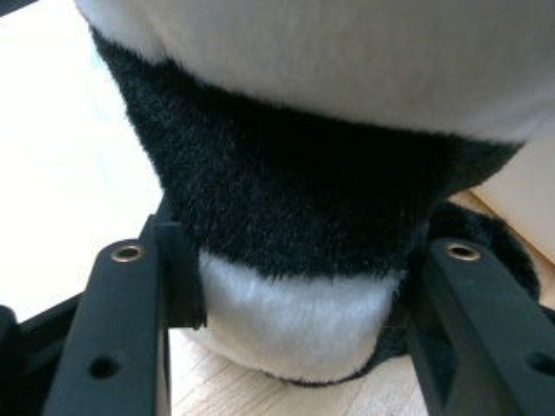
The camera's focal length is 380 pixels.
what is distance of the spot at pixel (389, 375) to the camera
[cm] Leave out the unit.
13.9

which is deeper the spot at pixel (394, 390) or the spot at pixel (11, 106)
spot at pixel (11, 106)

How far into the scene is the spot at pixel (65, 66), counting from the camera? [cm] Leave out the unit.
24.1

What's the distance from my viewpoint to the spot at pixel (75, 188)? [cm] Leave out the unit.
18.7

Report the depth value at the spot at pixel (92, 61). [cm] Leave out the unit.
24.3

camera to the spot at pixel (56, 151) distance pls
[cm] Leave out the unit.
20.1

